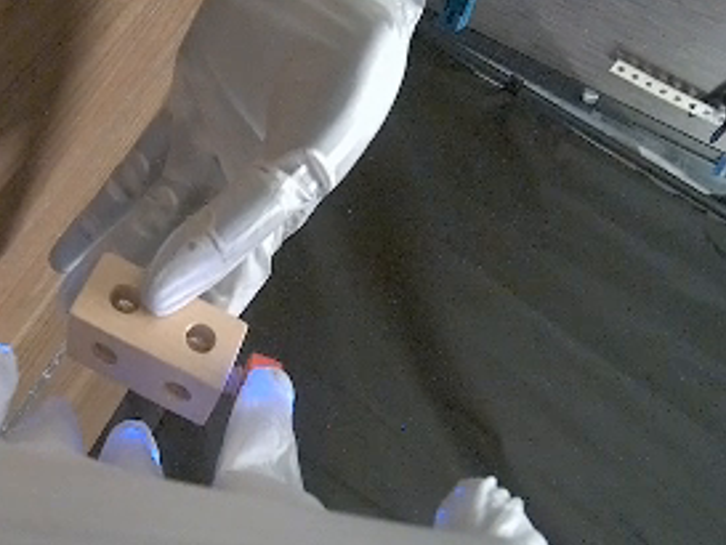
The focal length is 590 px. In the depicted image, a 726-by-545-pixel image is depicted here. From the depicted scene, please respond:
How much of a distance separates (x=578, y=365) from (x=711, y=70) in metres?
1.545

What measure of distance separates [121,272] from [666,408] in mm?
909

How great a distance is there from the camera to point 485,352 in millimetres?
898

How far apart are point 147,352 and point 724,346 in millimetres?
1033

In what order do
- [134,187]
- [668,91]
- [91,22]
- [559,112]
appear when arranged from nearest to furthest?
[134,187]
[91,22]
[559,112]
[668,91]

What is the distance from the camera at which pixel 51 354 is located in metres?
0.395

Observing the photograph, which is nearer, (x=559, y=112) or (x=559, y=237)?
(x=559, y=237)

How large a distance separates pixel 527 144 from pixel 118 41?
2.956ft

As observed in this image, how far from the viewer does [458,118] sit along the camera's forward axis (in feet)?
3.651

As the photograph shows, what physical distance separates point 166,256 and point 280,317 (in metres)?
0.601

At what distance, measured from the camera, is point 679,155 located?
90.60 inches

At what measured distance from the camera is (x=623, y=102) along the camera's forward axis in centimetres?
229.8

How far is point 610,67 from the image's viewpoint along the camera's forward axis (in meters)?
2.271

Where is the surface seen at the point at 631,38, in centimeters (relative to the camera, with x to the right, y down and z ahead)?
(74.1, -61.9, 219.9)

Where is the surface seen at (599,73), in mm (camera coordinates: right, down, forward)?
(691, -558, 2288)

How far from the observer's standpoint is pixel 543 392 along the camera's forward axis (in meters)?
0.899

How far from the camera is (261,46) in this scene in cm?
24.7

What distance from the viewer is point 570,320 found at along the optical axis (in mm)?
976

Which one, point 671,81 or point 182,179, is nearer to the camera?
point 182,179

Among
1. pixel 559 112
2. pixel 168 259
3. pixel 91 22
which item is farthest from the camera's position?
pixel 559 112

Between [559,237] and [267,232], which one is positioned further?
[559,237]

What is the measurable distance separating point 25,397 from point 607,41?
2.186 meters

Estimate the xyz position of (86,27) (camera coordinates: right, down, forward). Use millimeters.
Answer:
(-135, -112, 283)
